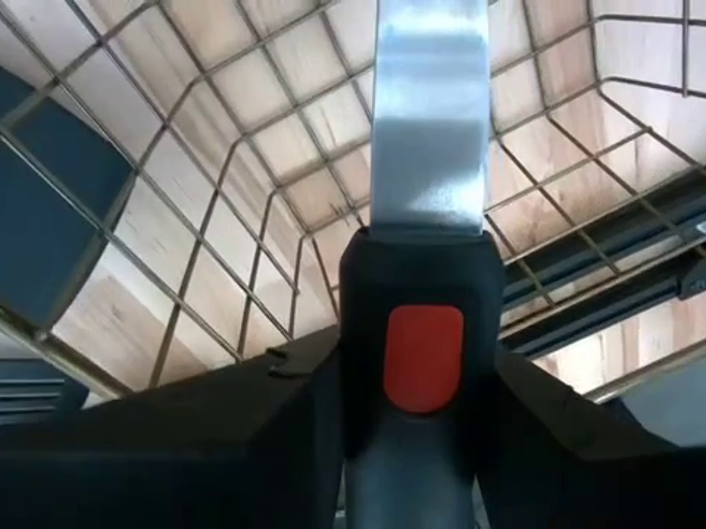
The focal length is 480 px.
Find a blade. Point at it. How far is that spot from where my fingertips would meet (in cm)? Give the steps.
Where the fingertips would meet: at (405, 348), depth ≈ 10.9 cm
Blade: at (433, 46), depth ≈ 7.5 cm
Ahead = object depth - fingertip depth = 7.5 - 10.9 = -3.4 cm
Right of the fingertips ≈ 0.1 cm
Down from the fingertips ≈ -5.4 cm
Total distance = √(ahead² + right² + down²) = √((-3.4)² + 0.1² + (-5.4)²) = 6.4 cm
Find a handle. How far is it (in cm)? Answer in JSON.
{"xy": [422, 281], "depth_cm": 7.7}
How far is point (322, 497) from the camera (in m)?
0.066
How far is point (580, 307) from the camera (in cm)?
29.9
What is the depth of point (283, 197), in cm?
22.3
